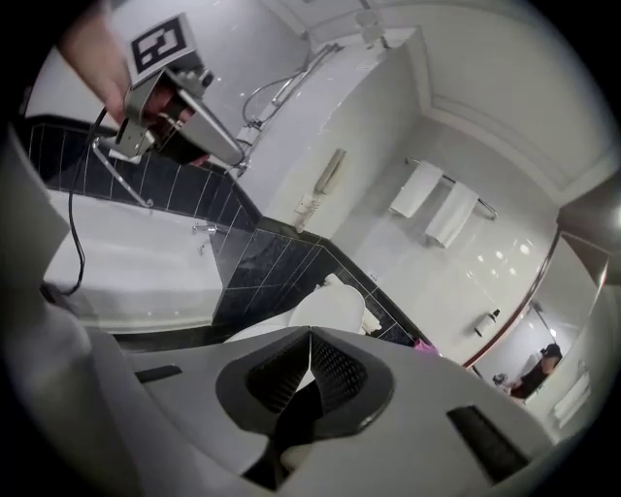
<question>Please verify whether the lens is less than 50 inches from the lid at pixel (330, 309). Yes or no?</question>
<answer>Yes</answer>
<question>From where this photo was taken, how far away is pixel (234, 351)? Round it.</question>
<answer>6 centimetres</answer>
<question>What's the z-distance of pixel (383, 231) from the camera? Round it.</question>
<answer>83 centimetres</answer>
